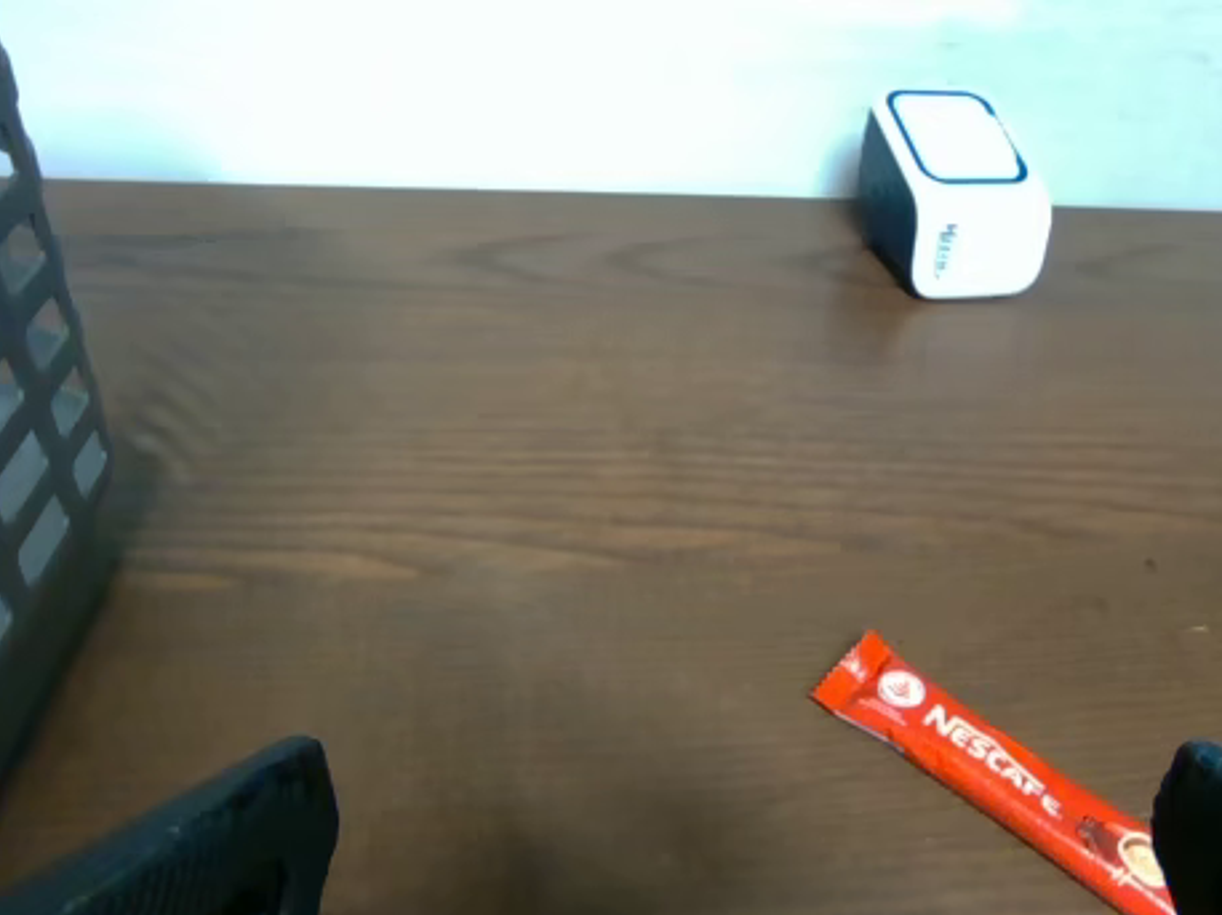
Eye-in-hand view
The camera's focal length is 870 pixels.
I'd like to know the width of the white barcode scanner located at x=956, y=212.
Around 119mm across.
